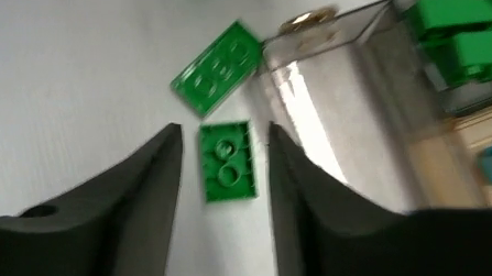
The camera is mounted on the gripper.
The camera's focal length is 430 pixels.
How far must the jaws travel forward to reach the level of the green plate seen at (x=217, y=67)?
roughly 11.1 cm

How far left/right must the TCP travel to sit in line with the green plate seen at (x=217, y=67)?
left 1.1 cm

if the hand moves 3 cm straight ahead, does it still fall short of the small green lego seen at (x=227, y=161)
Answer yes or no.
yes

